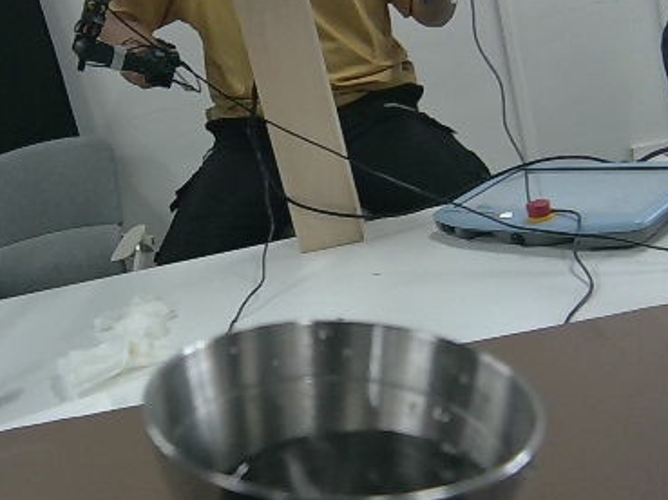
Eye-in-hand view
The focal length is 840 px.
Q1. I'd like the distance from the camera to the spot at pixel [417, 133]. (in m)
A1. 1.51 m

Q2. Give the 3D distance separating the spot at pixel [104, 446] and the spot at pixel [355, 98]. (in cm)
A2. 108 cm

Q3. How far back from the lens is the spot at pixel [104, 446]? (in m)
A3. 0.57 m

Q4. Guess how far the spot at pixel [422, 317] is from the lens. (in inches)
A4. 36 in

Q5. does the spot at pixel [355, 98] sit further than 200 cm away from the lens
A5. no

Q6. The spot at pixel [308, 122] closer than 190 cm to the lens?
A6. yes

